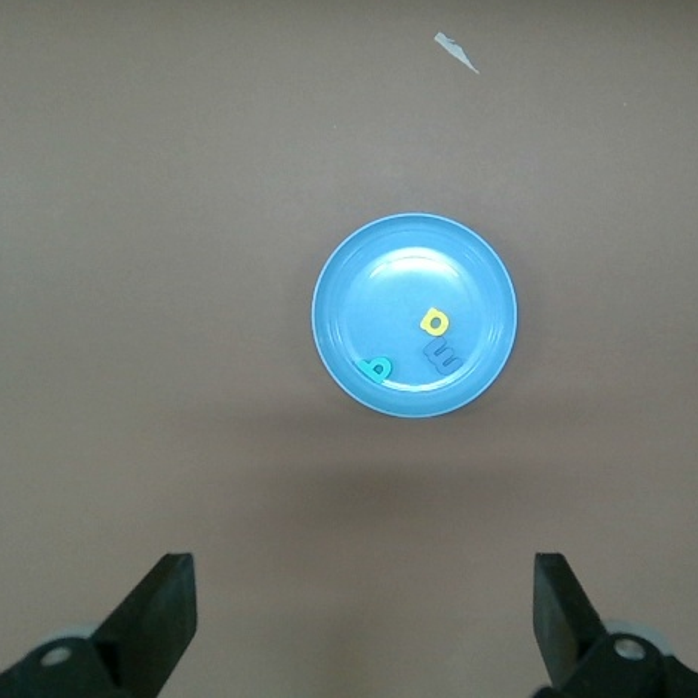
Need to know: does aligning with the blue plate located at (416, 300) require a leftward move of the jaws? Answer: no
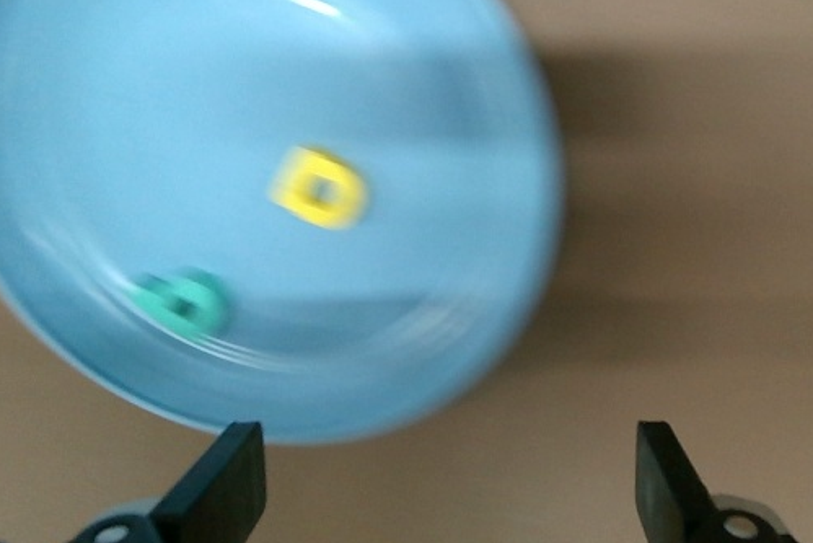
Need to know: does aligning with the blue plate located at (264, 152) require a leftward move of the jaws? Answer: yes
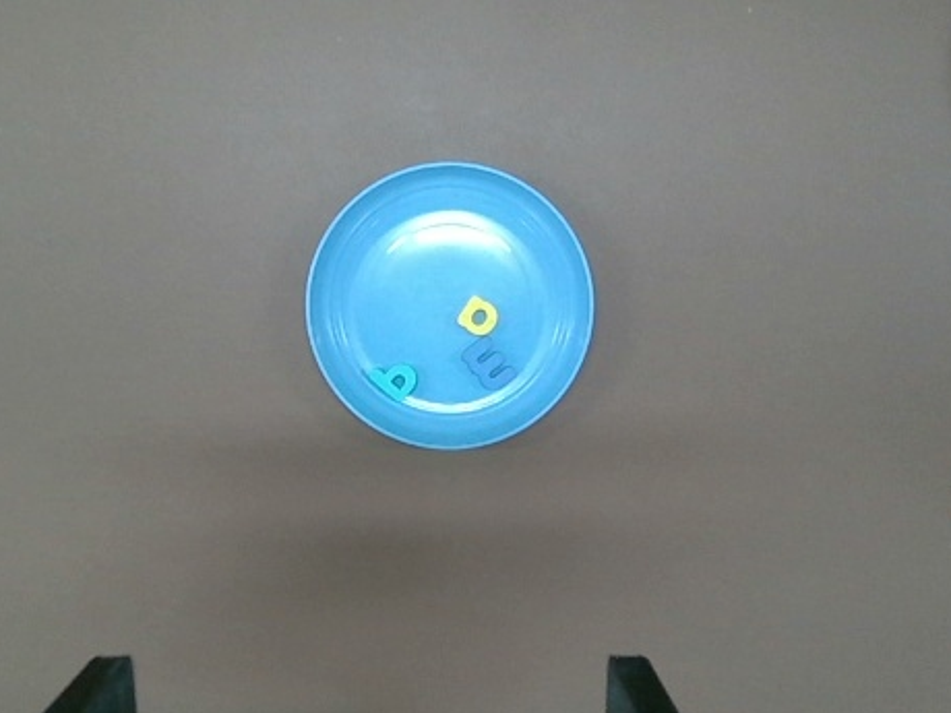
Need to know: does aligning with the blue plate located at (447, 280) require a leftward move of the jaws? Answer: no
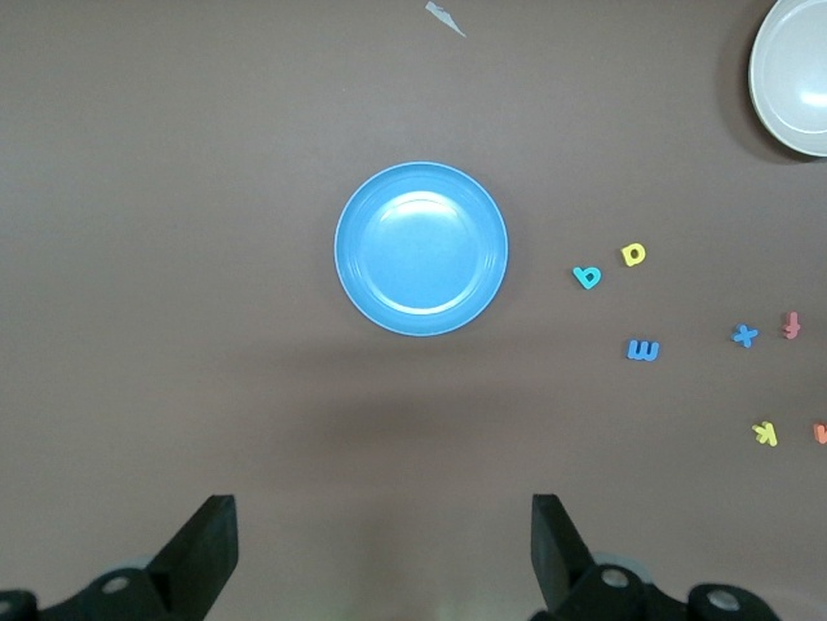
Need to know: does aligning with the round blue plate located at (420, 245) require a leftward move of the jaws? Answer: no
